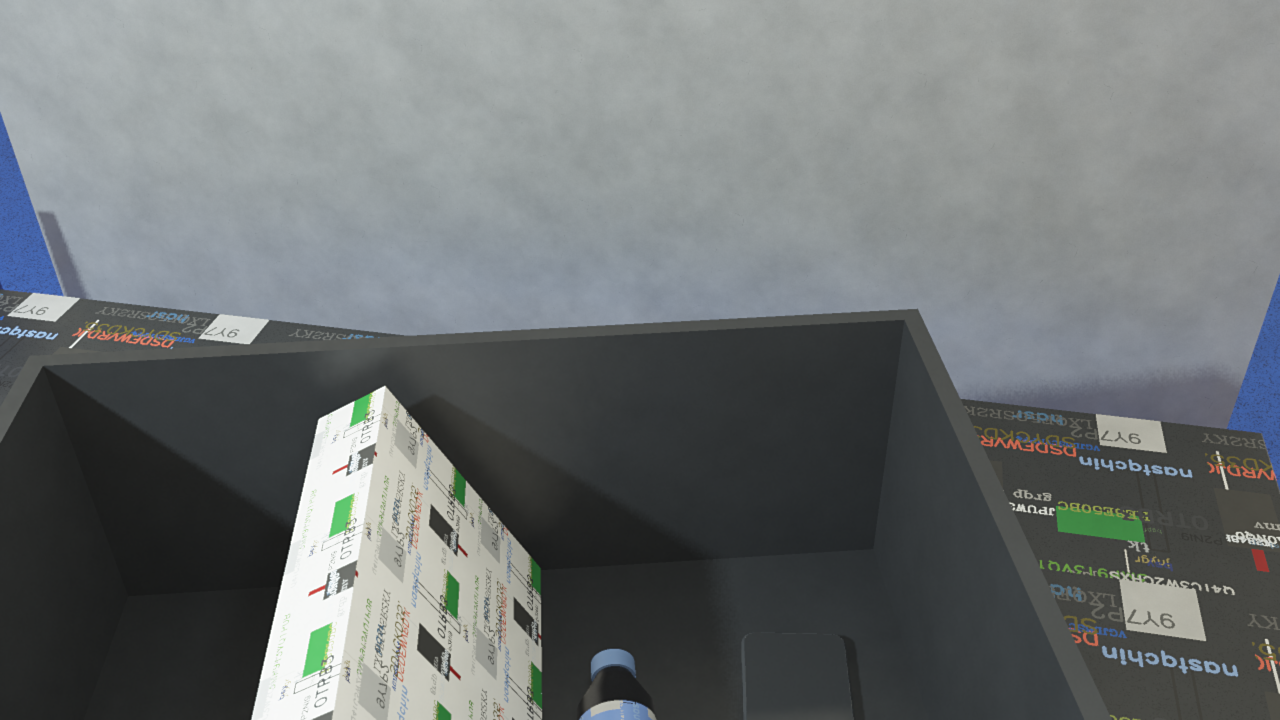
Q1. How much distance separates the camera from pixel (731, 167)?
A1. About 116.1 centimetres.

Q2. How much distance separates the camera from pixel (536, 539)?
A2. About 92.6 centimetres.

Q3. How much distance separates the camera from pixel (618, 241)?
A3. About 123.6 centimetres.

Q4. How much distance separates the camera from pixel (219, 296)?
A4. About 139.1 centimetres.

Q5. How much distance separates the camera from pixel (883, 302)?
A5. About 121.2 centimetres.

Q6. How much distance separates the camera from pixel (415, 487)?
A6. About 78.0 centimetres.

Q7. So how far is pixel (536, 539) from pixel (913, 271)?
A7. Around 48.5 centimetres.

Q8. Quick one: depth of pixel (913, 271)?
A8. I'd say 118.5 centimetres.

